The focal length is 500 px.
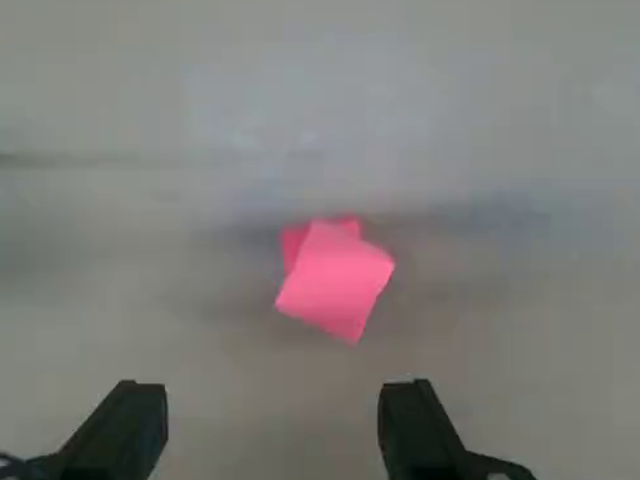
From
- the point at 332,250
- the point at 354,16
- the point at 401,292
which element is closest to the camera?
the point at 332,250

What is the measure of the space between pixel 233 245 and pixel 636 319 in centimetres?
37.2

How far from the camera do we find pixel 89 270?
0.45 metres

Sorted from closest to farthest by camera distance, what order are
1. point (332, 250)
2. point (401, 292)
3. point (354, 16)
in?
point (332, 250)
point (354, 16)
point (401, 292)

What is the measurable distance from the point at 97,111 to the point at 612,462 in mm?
575

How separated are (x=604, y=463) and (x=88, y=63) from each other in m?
0.60

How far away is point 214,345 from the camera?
1.504 ft

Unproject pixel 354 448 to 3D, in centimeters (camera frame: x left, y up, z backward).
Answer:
(-3.3, -19.8, -47.4)

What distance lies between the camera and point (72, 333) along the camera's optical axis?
1.497 feet

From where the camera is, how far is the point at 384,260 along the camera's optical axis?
1.071ft

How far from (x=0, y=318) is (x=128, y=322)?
12.1 cm

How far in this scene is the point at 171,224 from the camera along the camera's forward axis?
44.3cm

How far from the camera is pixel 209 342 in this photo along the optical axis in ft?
1.50

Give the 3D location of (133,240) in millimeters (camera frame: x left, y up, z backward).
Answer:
(168, 0, -444)

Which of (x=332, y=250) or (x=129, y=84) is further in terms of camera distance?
(x=129, y=84)

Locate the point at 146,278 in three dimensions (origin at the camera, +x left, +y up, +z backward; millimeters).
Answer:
(158, -35, -449)

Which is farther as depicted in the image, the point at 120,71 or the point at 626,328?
the point at 626,328

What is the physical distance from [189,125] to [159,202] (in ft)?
0.24

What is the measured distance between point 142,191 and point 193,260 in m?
0.08

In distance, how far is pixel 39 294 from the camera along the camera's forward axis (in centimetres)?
45.1

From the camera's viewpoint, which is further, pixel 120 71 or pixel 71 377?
pixel 71 377

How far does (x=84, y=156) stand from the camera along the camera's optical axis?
0.43m

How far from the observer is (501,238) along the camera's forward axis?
44.5 centimetres
